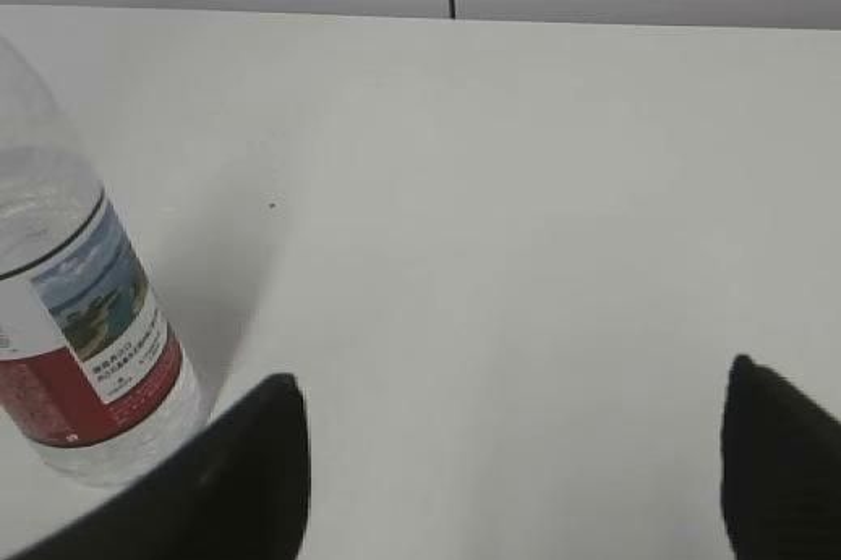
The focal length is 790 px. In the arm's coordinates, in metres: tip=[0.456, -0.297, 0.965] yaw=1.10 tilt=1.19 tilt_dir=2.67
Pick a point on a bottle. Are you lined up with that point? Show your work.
Bottle: at (73, 334)
Spot straight below the gripper: below the picture
Gap right in the picture ≈ -0.143 m
Gap up in the picture ≈ 0.101 m
Picture right, in the arm's axes = (cos(yaw), sin(yaw)) = (cos(1.10), sin(1.10)) = (0.454, 0.891)
Picture up, in the arm's axes = (-sin(yaw), cos(yaw)) = (-0.891, 0.454)
Move = gap right * picture right + gap up * picture up = -0.143 * (0.454, 0.891) + 0.101 * (-0.891, 0.454) = (-0.155, -0.082) m
New position = tip + move = (0.456, -0.297) + (-0.155, -0.082) = (0.301, -0.379) m
Distance to move = sqrt((-0.155)^2 + (-0.082)^2) = 0.175 m
Lined up (within 0.02 m)? 0.175 >= 0.02, so no
